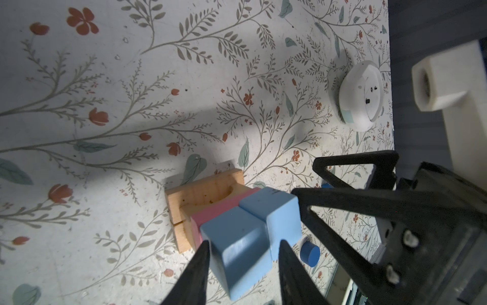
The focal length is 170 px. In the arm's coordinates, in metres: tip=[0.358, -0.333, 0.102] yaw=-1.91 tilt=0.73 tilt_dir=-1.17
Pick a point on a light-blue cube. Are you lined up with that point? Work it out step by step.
Light-blue cube: at (271, 204)
Going straight down, the gripper lands at: (242, 251)
Gap right in the image ≈ 0.025 m
Gap up in the image ≈ 0.019 m
Image right, in the arm's axes = (cos(yaw), sin(yaw)) = (cos(-1.91), sin(-1.91)) = (-0.333, -0.943)
Image up, in the arm's axes = (-sin(yaw), cos(yaw)) = (0.943, -0.333)
Move = gap right × image right + gap up × image up = 0.025 × (-0.333, -0.943) + 0.019 × (0.943, -0.333) = (0.010, -0.030) m
Goal = tip + move = (0.358, -0.333) + (0.010, -0.030) = (0.368, -0.363) m
Distance to move = √(0.010² + (-0.030)²) = 0.032 m
Lined up (within 0.02 m)? 0.032 ≥ 0.02, so no
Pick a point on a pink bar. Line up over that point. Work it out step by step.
Pink bar: at (229, 203)
Going straight down, the gripper lands at: (242, 251)
Gap right in the image ≈ 0.010 m (measured in the arm's xy plane; from this camera angle, the point appears left of the landing spot)
Gap up in the image ≈ 0.016 m
Image right, in the arm's axes = (cos(yaw), sin(yaw)) = (cos(-1.91), sin(-1.91)) = (-0.333, -0.943)
Image up, in the arm's axes = (-sin(yaw), cos(yaw)) = (0.943, -0.333)
Move = gap right × image right + gap up × image up = 0.010 × (-0.333, -0.943) + 0.016 × (0.943, -0.333) = (0.012, -0.015) m
Goal = tip + move = (0.358, -0.333) + (0.012, -0.015) = (0.370, -0.348) m
Distance to move = √(0.012² + (-0.015)²) = 0.019 m
Lined up before moving (within 0.02 m)? 0.019 < 0.02, so yes
